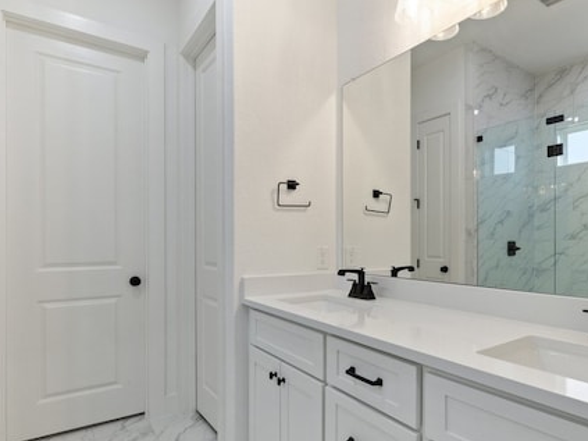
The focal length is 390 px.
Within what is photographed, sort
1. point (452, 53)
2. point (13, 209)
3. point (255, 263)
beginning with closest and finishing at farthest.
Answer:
1. point (452, 53)
2. point (255, 263)
3. point (13, 209)

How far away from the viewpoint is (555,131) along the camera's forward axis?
45.9 inches

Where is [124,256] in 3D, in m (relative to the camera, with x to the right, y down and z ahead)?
(-0.99, 0.23, 2.54)

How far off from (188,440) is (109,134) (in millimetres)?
1811

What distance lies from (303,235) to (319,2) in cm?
121

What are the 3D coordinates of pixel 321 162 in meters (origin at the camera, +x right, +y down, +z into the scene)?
(0.16, -0.30, 2.09)

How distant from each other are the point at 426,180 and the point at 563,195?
594 millimetres

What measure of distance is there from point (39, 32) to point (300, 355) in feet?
7.51

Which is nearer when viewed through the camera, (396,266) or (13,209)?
(396,266)

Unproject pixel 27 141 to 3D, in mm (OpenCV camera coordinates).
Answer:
(-1394, -407, 2380)

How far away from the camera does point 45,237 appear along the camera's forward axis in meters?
2.39

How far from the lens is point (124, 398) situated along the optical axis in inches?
98.0

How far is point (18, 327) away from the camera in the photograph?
230 centimetres

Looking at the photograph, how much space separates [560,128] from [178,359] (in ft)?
7.89

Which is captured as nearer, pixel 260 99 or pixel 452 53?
pixel 452 53

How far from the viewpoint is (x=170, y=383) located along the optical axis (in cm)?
254

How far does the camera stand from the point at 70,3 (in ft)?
8.12

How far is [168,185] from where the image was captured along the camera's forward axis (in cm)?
260

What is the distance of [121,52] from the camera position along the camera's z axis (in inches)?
103

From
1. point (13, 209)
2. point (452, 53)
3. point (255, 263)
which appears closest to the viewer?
point (452, 53)

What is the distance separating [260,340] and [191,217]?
118cm

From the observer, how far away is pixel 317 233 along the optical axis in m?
2.05

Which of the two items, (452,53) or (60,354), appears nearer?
(452,53)
